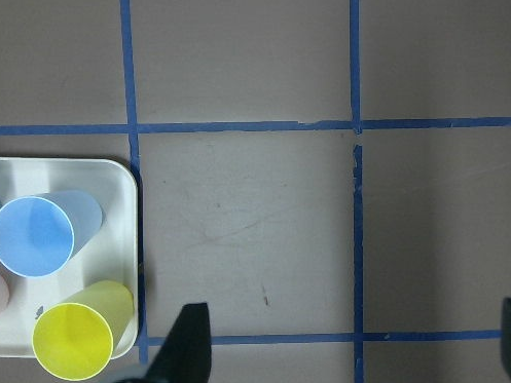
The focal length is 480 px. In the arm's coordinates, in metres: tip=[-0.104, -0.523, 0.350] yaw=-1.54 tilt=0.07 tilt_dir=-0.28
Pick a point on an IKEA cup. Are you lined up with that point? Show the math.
IKEA cup: at (40, 230)
Going straight down, the gripper lands at: (324, 176)
Error right in the image ≈ -0.289 m
Error up in the image ≈ -0.043 m
Image right, in the arm's axes = (cos(yaw), sin(yaw)) = (cos(-1.54), sin(-1.54)) = (0.031, -1.000)
Image up, in the arm's axes = (-sin(yaw), cos(yaw)) = (1.000, 0.031)
Move = error right × image right + error up × image up = -0.289 × (0.031, -1.000) + (-0.043) × (1.000, 0.031) = (-0.052, 0.288) m
New position = tip + move = (-0.104, -0.523) + (-0.052, 0.288) = (-0.156, -0.235) m
Distance to move = √((-0.052)² + 0.288²) = 0.293 m
Lined up (within 0.02 m)? 0.293 ≥ 0.02, so no
